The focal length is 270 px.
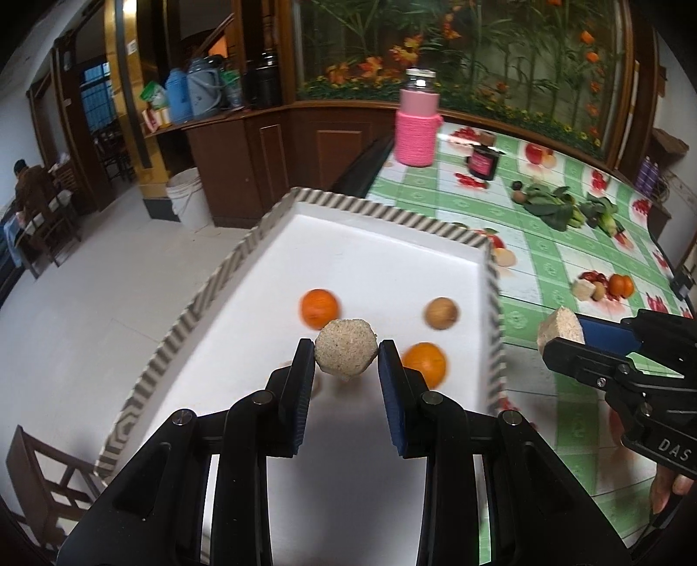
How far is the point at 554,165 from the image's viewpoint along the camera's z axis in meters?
0.459

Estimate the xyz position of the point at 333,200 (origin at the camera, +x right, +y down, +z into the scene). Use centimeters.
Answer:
(-1.3, -9.3, 28.7)

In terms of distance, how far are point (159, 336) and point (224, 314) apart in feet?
3.953

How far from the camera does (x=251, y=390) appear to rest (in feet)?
0.566

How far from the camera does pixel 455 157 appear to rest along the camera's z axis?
1.674ft

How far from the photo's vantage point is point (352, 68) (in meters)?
0.991

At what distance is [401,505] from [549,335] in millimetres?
135

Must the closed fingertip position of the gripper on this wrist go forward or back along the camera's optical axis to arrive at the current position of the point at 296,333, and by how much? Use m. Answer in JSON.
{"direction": "forward", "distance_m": 0.077}

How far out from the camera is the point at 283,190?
1491 mm

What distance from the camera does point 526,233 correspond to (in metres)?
0.324

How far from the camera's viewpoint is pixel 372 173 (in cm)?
41.5

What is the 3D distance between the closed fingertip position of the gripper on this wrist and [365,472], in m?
0.086

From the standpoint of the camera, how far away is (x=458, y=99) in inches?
39.33

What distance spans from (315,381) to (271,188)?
4.799ft

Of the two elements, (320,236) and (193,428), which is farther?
(320,236)

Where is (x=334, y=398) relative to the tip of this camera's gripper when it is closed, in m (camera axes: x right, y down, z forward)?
(-0.007, 0.044, 0.044)

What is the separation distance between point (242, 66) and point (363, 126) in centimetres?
74.5

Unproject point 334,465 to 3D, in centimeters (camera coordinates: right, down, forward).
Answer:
(-0.7, 11.5, 14.3)

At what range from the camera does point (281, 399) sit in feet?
0.264

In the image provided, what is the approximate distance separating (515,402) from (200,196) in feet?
6.098

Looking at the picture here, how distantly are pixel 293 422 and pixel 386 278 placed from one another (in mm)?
193

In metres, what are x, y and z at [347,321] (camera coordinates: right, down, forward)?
(0.001, 0.018, 0.126)

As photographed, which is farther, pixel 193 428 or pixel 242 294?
pixel 242 294

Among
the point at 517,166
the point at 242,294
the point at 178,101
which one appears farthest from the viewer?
the point at 178,101

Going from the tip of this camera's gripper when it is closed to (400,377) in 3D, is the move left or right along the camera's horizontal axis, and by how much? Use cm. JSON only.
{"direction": "right", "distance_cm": 2.0}

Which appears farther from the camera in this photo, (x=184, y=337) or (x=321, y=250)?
(x=321, y=250)

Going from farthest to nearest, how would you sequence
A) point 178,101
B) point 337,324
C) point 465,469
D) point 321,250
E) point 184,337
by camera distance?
point 178,101 → point 321,250 → point 184,337 → point 337,324 → point 465,469
